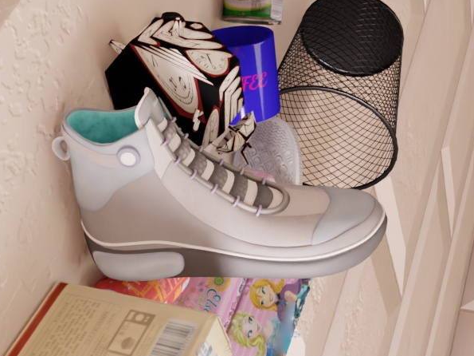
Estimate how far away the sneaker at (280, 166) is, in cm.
89.7
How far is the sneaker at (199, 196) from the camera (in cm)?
58.5
